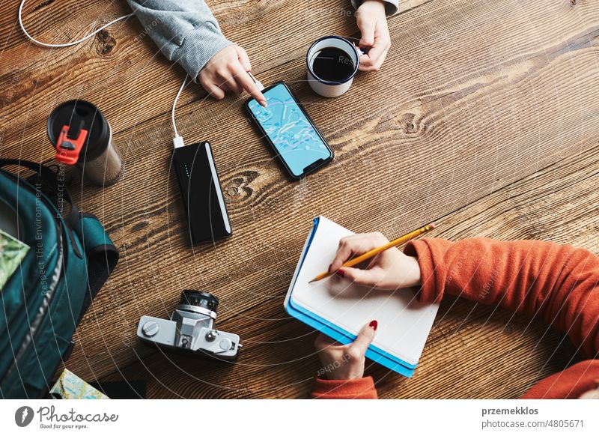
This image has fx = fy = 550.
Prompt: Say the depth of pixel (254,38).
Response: 35.7 inches

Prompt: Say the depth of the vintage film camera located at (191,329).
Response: 29.5 inches

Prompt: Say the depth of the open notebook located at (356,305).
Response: 31.6 inches

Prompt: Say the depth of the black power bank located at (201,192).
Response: 33.0 inches

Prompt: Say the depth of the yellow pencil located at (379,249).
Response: 31.0 inches

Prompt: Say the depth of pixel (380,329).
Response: 31.2 inches

